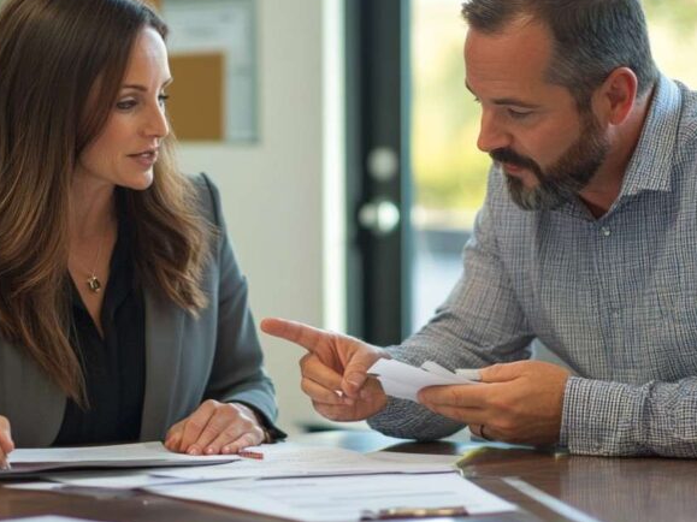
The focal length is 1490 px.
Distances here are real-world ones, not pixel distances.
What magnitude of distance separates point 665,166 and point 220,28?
231 cm

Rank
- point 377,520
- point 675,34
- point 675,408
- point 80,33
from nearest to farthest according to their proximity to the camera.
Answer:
point 377,520
point 675,408
point 80,33
point 675,34

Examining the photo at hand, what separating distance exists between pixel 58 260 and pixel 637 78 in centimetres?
81

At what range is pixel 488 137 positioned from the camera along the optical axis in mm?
1955

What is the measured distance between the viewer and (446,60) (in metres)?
3.92

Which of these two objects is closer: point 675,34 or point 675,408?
point 675,408

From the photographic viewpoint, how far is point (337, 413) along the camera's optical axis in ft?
6.16

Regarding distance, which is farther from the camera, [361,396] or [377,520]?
[361,396]

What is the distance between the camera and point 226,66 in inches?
159

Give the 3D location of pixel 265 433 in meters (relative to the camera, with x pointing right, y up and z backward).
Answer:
(-0.11, -0.23, -1.97)

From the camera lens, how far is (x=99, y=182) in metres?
2.10

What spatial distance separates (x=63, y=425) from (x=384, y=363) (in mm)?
544

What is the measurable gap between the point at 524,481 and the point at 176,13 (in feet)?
9.28

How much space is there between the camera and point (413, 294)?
4001 mm

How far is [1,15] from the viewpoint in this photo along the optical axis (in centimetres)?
204

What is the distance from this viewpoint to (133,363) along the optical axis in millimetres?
2046

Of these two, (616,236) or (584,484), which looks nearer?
(584,484)

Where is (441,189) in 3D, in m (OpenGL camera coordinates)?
(0.25, 0.19, -3.95)

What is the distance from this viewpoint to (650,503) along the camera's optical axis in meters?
1.39

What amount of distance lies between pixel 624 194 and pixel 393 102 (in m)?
2.07

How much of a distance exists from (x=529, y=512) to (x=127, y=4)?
3.36 ft

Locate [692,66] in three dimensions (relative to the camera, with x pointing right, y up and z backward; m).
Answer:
(0.82, 0.46, -3.54)

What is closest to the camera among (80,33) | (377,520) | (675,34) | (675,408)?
(377,520)
